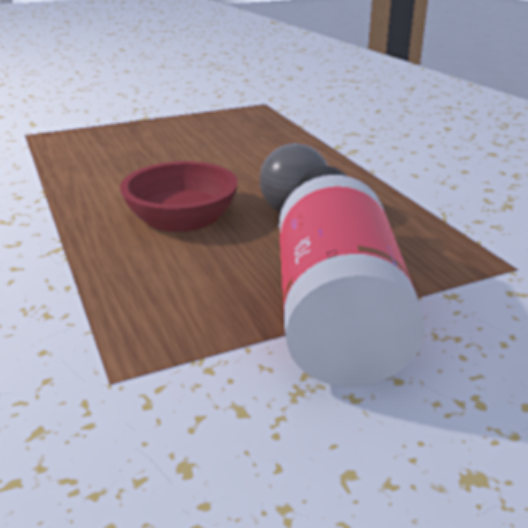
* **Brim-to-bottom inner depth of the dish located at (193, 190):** 1.6 cm
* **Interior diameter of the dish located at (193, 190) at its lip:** 6.0 cm
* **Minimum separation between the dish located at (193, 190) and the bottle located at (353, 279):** 3.9 cm
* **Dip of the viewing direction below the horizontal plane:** 31°
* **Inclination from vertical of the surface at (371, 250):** 74°
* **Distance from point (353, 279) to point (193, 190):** 19.9 cm
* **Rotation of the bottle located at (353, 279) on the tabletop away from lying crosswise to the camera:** 90°
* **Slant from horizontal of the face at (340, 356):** 90°
